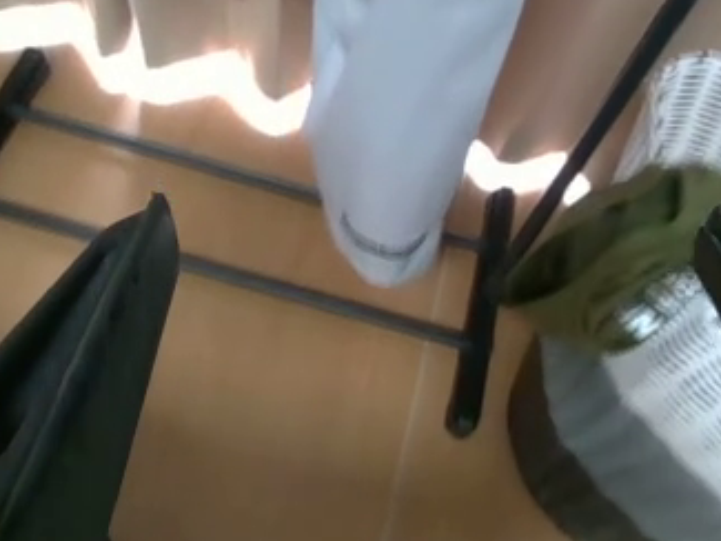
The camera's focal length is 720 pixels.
The surface at (633, 535) has a depth from the camera of 790 millimetres.
The depth at the surface at (87, 151) is 1018 millimetres.
A string stretched from the surface at (254, 351) to the surface at (522, 493) would measure 392 millimetres.
From the look of it, the surface at (433, 491) is 914 millimetres from the camera.
Of the surface at (533, 154) and the surface at (522, 493), the camera is farther from the surface at (533, 154).
